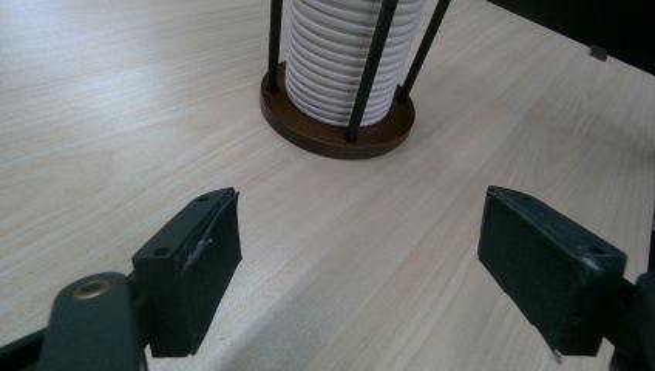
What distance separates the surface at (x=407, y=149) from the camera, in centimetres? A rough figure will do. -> 23
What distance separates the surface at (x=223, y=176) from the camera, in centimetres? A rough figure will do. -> 18
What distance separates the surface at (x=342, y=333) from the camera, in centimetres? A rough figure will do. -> 14
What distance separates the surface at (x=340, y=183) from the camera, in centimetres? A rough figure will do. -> 19
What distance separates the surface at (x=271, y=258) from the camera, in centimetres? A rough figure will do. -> 15
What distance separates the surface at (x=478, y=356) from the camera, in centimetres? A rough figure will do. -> 14
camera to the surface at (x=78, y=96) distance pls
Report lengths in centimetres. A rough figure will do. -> 20
